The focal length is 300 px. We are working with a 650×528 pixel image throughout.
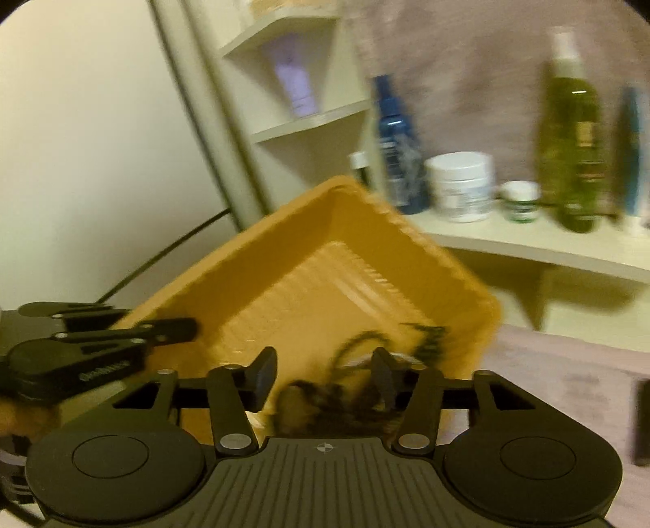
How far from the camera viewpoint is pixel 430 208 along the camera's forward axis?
308 mm

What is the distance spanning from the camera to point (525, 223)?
9.28 inches

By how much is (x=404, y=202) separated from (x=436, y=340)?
0.15 m

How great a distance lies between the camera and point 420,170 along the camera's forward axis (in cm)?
28.8

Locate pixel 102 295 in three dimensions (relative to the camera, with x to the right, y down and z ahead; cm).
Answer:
(-38.3, 2.9, 42.1)

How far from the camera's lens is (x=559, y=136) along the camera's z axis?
172mm

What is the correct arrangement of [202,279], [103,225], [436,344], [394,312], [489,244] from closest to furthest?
1. [202,279]
2. [489,244]
3. [436,344]
4. [394,312]
5. [103,225]

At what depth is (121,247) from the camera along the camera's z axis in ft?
1.42

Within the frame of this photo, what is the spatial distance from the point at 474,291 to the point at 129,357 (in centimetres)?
27.3

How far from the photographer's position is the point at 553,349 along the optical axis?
8.60 inches

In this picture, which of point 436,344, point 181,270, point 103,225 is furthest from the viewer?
point 181,270

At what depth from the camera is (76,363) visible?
10.4cm

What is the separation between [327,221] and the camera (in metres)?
0.30

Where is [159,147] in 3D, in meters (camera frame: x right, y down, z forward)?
(-0.290, -0.232, 0.439)

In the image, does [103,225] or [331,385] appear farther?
[103,225]

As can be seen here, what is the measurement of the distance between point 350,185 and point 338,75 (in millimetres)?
167

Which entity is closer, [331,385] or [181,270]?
[331,385]

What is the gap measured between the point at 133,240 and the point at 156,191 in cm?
9.6

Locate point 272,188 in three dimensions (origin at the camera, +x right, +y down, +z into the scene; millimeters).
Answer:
(-69, -122, 391)

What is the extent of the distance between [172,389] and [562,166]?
11.58 inches

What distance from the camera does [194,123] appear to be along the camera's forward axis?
0.47 metres

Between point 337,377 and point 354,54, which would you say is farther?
point 354,54

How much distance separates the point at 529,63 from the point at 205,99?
0.48 m
